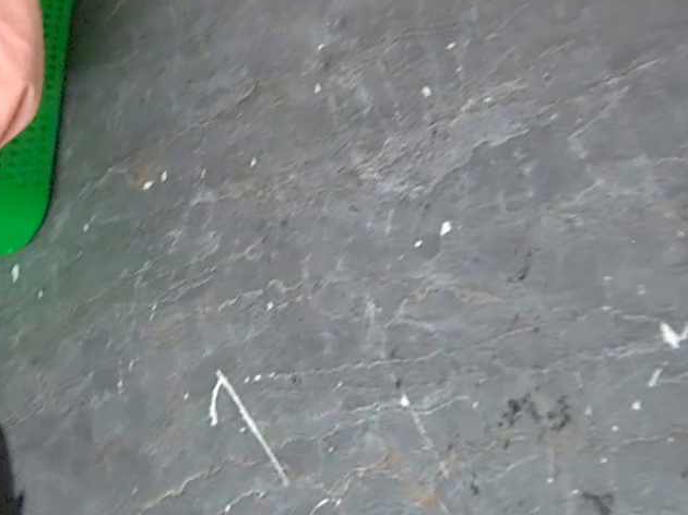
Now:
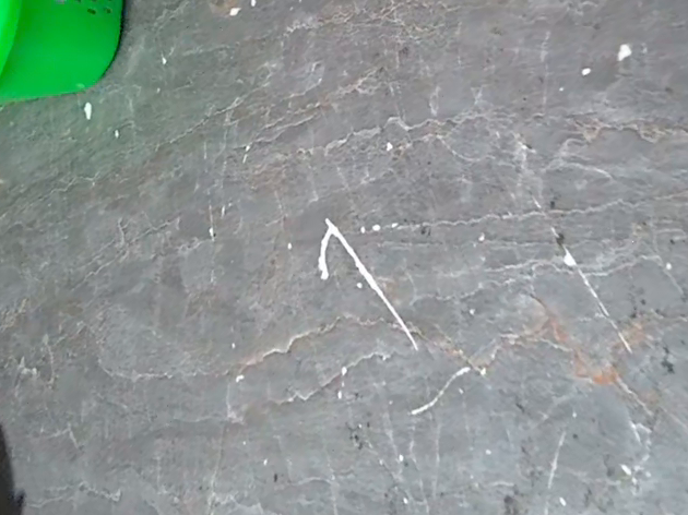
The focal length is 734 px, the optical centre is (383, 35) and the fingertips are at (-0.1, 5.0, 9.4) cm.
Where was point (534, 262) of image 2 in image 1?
[378, 404]
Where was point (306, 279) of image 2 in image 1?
[199, 426]
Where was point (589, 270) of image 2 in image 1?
[419, 410]
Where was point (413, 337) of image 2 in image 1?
[284, 474]
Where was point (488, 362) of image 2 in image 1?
[342, 493]
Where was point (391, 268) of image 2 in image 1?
[268, 413]
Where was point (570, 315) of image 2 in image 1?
[405, 449]
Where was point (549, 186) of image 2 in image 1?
[390, 338]
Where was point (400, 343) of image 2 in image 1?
[273, 480]
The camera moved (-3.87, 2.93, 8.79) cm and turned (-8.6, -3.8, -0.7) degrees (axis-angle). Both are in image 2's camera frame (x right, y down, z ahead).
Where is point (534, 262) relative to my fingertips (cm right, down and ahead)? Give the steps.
In image 1: (378, 404)
Lens distortion: small
Corrected for the turn = (378, 404) rotated by (8.6, 3.8, 0.7) degrees = (422, 275)
Parallax in x = 422 - 534 = -112 px
Pixels from centre = 422 - 383 = 39 px
Depth = (focal length * move right - pixels from centre * move ahead) / parallax = (734 * (-3.87) - 39 * 8.79) / (-112) = (-2840.58 - 342.81) / (-112) = -3183.39 / (-112) = 28.4 cm
Right of the camera: about 5.9 cm
Down from the camera: about 8.3 cm
Offset = (right, down, depth) - fingertips = (5.9, 8.3, 28.4) - (-0.1, 5.0, 9.4) = (6.0, 3.3, 19.0) cm
Would the fingertips close on that exact spot? no
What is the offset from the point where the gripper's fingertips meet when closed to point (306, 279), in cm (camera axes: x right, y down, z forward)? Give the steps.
In image 1: (199, 426)
Lens distortion: small
Corrected for the turn = (199, 426) rotated by (8.6, 3.8, 0.7) degrees = (256, 288)
Parallax in x = 256 - 306 = -50 px
Pixels from centre = 256 - 383 = -127 px
Depth = (focal length * move right - pixels from centre * move ahead) / parallax = (734 * (-3.87) - (-127) * 8.79) / (-50) = (-2840.58 - (-1116.33)) / (-50) = -1724.25 / (-50) = 34.5 cm
Right of the camera: about -3.6 cm
Down from the camera: about 10.7 cm
Offset = (right, down, depth) - fingertips = (-3.6, 10.7, 34.5) - (-0.1, 5.0, 9.4) = (-3.5, 5.7, 25.1) cm
Would the fingertips close on that exact spot? no
